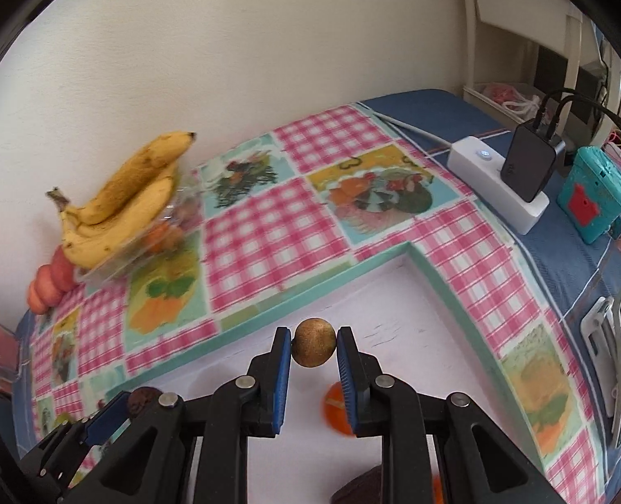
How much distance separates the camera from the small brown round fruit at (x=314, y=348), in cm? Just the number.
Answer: 11.6
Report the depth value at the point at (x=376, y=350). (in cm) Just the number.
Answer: 15.3
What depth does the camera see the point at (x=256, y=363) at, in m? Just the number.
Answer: 0.087
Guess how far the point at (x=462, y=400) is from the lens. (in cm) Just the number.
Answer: 5.9
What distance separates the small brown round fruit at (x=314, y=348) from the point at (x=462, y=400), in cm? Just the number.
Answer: 7.4
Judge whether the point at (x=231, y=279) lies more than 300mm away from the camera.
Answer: no
